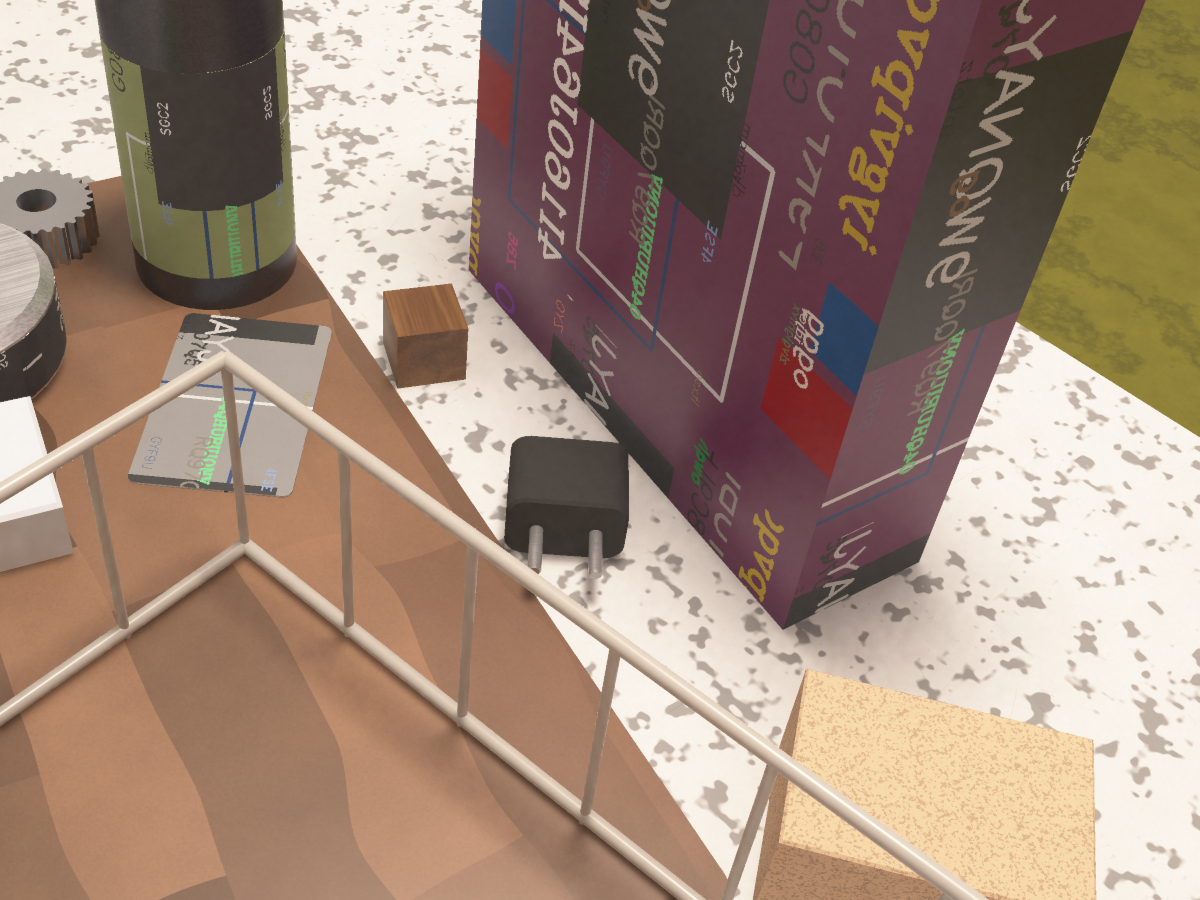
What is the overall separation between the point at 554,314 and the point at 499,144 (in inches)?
2.48

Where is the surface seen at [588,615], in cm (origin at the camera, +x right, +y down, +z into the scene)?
(-0.3, 4.0, 35.3)

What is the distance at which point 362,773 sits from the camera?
1.355 ft

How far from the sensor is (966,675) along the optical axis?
0.46 meters

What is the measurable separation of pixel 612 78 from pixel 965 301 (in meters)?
0.13

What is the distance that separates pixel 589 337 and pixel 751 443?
9.0cm

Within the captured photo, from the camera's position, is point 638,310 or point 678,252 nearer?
point 678,252

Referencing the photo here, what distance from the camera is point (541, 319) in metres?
0.53

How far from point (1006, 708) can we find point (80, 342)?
342 mm

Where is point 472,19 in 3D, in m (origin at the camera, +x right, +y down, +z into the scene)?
(-0.062, -0.209, 0.709)

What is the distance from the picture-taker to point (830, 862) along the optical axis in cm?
36.4

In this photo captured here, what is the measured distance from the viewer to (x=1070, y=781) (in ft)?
1.26

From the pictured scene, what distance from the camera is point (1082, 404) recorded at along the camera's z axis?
0.56m

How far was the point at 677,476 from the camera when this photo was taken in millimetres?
488

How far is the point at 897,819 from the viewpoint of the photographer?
0.37 metres

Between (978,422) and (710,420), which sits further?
(978,422)

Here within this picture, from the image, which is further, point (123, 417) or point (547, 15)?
point (547, 15)
